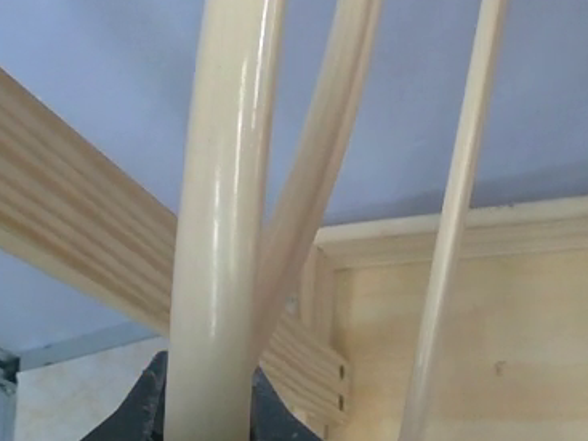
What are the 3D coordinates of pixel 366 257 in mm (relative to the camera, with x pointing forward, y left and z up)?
(546, -53, -30)

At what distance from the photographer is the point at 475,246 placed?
0.514 m

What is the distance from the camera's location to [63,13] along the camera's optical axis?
0.358 metres

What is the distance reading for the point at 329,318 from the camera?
0.528m

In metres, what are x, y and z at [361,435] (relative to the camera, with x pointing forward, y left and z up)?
(0.494, -0.047, -0.154)

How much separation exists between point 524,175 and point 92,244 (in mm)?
386

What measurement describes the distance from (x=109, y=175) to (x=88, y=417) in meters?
0.404

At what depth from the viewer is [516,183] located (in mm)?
545

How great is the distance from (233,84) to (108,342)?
567 mm

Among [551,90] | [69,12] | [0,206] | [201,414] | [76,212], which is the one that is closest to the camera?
[201,414]

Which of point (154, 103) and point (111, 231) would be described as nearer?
point (111, 231)

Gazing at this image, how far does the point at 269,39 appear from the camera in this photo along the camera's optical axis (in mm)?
95

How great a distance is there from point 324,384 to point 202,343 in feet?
1.348

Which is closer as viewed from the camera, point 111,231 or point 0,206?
point 0,206

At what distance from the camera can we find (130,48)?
0.385 metres

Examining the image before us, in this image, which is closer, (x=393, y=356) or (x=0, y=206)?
(x=0, y=206)

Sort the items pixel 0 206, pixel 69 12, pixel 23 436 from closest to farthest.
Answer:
pixel 0 206 < pixel 69 12 < pixel 23 436

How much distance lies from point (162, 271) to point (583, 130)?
34.3 cm

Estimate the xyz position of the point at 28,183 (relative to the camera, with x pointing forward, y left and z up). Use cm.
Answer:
(21.0, 8.3, 1.2)

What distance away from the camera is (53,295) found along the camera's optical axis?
594 millimetres

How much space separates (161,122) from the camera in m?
0.440

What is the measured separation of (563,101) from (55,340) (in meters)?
0.486

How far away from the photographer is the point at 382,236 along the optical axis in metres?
0.529
